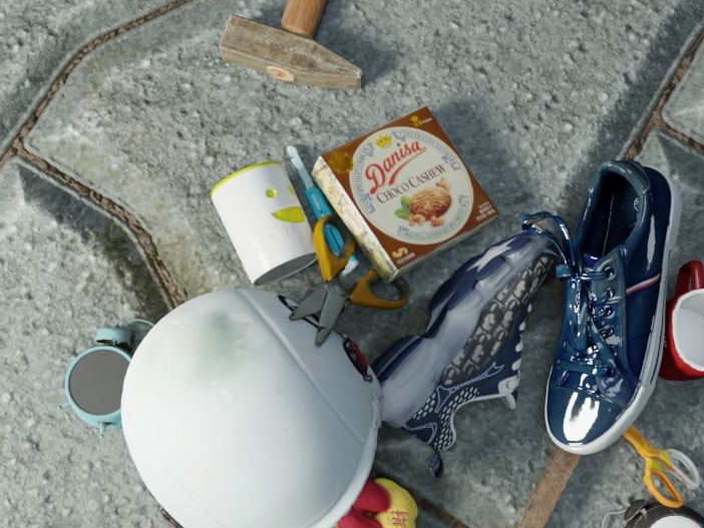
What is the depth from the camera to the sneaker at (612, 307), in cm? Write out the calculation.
Edge pixels: (634, 160), (588, 455)
Real size across the view ≈ 28.7 cm
Size in pixels = √((634 - 588)² + (455 - 160)²) = 299 px
Focal length ≈ 920 px
Depth = focal length × real size / size in pixels = 920 × 28.7 / 299 = 88.3 cm
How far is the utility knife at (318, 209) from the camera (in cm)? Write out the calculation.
Edge pixels: (288, 145), (351, 272)
Real size across the view ≈ 15.3 cm
Size in pixels = √((351 - 288)² + (272 - 145)²) = 142 px
Depth = focal length × real size / size in pixels = 920 × 15.3 / 142 = 99.1 cm
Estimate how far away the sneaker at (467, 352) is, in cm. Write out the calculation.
Edge pixels: (384, 423), (564, 255)
Real size across the view ≈ 25.1 cm
Size in pixels = √((564 - 384)² + (423 - 255)²) = 246 px
Depth = focal length × real size / size in pixels = 920 × 25.1 / 246 = 93.9 cm
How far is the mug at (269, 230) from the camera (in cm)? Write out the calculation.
Edge pixels: (240, 169), (290, 275)
Real size across the view ≈ 12.2 cm
Size in pixels = √((290 - 240)² + (275 - 169)²) = 117 px
Depth = focal length × real size / size in pixels = 920 × 12.2 / 117 = 95.9 cm
